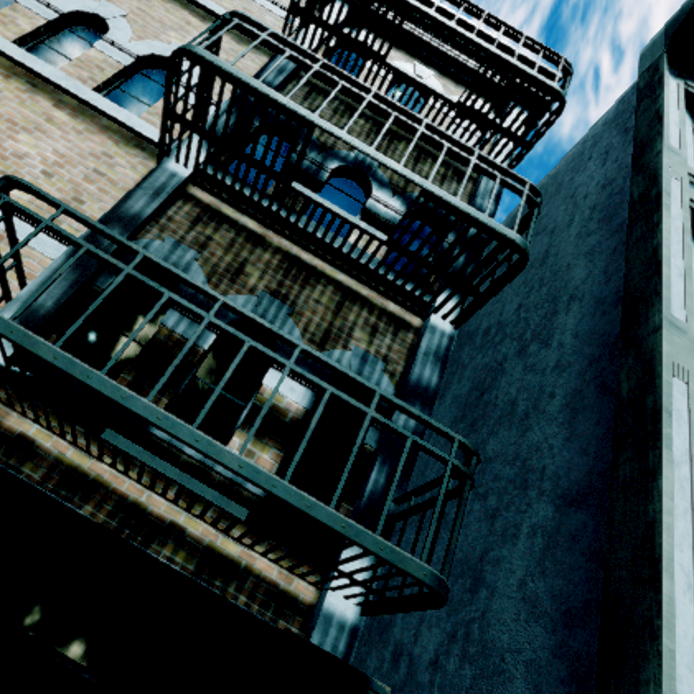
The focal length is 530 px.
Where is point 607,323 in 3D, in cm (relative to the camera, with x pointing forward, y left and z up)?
(585, -274, 28)

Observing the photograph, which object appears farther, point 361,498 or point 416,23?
point 416,23

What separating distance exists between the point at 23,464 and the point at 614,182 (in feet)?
25.8

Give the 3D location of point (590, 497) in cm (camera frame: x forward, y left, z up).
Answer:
(470, -201, -122)

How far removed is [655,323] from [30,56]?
6539 mm

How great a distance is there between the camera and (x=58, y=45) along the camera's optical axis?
543cm

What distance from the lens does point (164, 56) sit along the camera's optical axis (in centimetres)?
572

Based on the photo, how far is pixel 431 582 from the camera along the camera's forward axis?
106 inches

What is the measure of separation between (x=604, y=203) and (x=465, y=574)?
5231mm

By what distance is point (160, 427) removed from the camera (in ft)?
8.21

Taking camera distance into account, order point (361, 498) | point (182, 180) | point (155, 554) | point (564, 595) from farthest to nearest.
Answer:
point (182, 180)
point (564, 595)
point (361, 498)
point (155, 554)

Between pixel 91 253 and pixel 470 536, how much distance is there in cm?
504

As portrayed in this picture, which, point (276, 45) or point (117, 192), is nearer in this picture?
point (276, 45)

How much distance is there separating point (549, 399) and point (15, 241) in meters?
5.40

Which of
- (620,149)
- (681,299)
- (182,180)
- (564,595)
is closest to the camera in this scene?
(564,595)

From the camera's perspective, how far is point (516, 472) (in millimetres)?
5959

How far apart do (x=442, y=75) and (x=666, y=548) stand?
22.1 feet

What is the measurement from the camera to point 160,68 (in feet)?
19.1

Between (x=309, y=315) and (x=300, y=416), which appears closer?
(x=300, y=416)

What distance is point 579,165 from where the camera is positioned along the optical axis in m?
9.25

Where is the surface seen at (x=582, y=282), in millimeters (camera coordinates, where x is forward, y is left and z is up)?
(6859, -2931, 845)

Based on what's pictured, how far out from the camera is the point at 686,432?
4.34 m

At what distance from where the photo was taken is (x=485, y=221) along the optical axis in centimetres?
415
